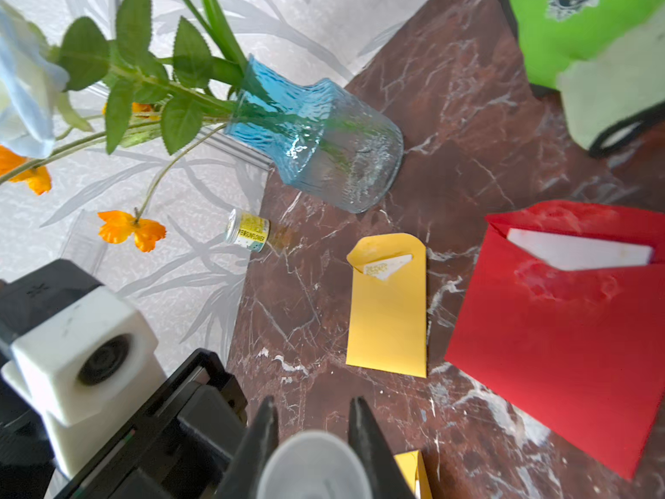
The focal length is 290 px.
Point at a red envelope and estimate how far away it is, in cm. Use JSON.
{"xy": [569, 340], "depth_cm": 17.3}
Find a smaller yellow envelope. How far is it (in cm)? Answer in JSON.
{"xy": [388, 318], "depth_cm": 30.0}
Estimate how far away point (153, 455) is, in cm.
13.2
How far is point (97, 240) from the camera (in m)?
0.64
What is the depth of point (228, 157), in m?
0.86
